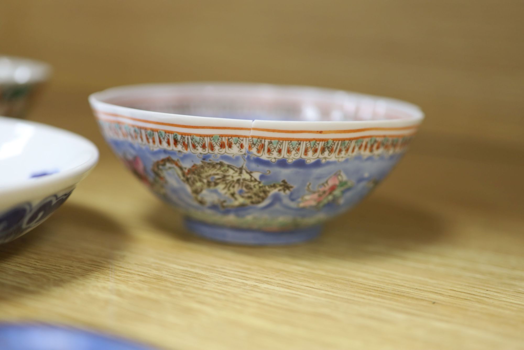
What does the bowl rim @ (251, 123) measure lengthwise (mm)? approx. 140 millimetres
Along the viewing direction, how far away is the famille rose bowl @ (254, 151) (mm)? approx. 321 millimetres
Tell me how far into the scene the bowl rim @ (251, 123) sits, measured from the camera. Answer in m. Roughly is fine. approx. 0.32 metres
